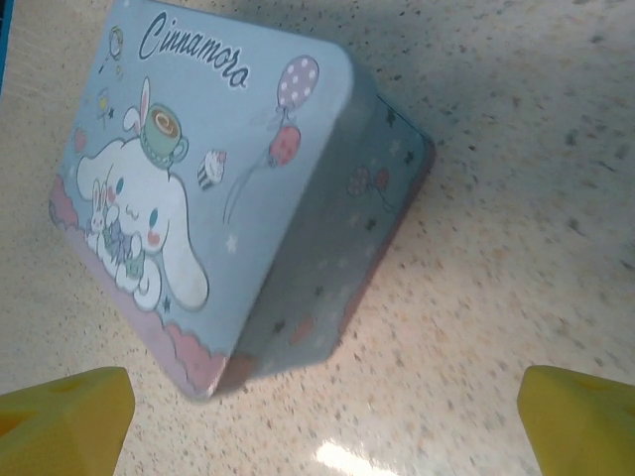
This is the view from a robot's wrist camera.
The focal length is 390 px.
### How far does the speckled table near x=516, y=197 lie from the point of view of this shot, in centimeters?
15 centimeters

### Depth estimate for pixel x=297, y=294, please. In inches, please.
5 inches

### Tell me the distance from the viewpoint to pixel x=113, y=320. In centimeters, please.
31 centimeters

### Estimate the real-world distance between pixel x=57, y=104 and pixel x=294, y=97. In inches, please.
17 inches

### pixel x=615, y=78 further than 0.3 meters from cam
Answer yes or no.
no

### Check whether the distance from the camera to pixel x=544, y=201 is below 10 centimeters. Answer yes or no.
no

